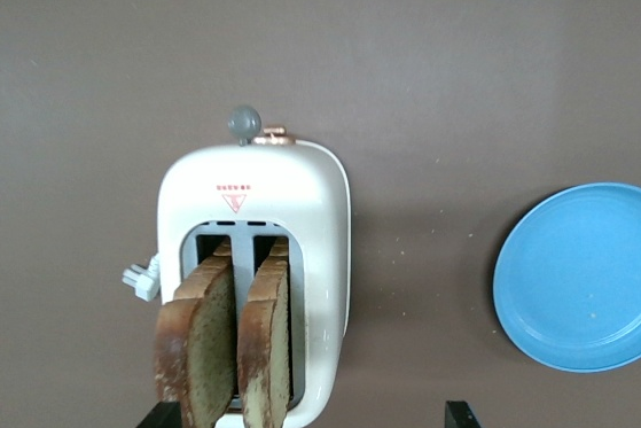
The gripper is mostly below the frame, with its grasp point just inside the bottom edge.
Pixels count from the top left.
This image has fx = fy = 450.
The blue plate near <597, 266> is positioned to the gripper's right.
The bread slice near <264, 375> sits 9.6 cm from the gripper's fingertips.
In the pointing direction, the distance still to close between the jaws and the blue plate near <597, 266> is 29.4 cm.
Measured in the wrist cam image, the blue plate near <597, 266>'s vertical distance from the end effector's aim line is 1.1 cm up.
